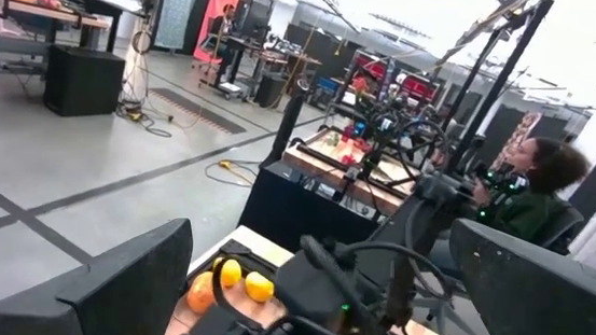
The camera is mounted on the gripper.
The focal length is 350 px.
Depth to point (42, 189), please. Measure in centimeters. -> Its depth is about 210.1 centimeters.
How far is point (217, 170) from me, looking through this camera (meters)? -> Close to 3.269 meters.
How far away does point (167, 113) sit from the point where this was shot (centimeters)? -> Close to 415.9 centimeters.
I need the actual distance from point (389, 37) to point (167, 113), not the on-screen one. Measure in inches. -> The distance is about 125.2 inches.
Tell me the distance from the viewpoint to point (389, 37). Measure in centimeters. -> Maybe 494.6 centimeters.
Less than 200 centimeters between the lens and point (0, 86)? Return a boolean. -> false
